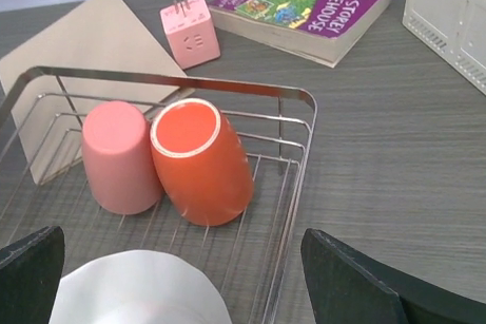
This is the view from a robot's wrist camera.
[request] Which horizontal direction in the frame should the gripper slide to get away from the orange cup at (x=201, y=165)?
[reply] left
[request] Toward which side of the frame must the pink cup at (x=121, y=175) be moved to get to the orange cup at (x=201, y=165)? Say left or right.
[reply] right
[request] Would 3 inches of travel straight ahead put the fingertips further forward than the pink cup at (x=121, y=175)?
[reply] no
